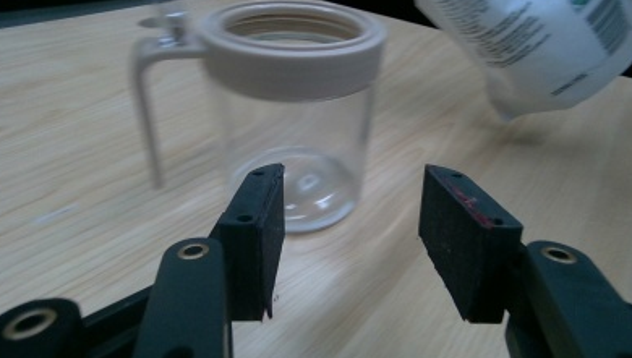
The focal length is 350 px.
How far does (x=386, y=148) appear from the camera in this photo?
24.1 centimetres

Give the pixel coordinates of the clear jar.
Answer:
(289,114)

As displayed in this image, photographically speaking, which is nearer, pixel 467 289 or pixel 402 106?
pixel 467 289

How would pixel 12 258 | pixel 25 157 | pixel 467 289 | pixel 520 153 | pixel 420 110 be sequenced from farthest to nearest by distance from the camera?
pixel 420 110
pixel 520 153
pixel 25 157
pixel 12 258
pixel 467 289

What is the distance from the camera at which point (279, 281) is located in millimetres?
158

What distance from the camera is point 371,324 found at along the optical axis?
0.470ft

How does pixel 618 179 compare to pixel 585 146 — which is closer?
pixel 618 179

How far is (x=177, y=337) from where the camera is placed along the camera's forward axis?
51 mm

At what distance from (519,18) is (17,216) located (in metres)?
0.290

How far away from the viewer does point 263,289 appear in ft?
0.255

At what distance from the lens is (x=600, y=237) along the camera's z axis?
184 millimetres

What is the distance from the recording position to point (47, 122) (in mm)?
250

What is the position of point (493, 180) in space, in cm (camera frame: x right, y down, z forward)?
(11.1, 0.1, 21.8)

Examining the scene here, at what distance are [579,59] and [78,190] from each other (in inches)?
11.63

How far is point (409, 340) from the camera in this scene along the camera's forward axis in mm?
139

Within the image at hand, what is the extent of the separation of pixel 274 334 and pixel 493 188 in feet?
0.507

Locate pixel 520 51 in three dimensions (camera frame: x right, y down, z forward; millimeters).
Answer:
(120, -75, 202)

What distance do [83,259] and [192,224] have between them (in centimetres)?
5.0
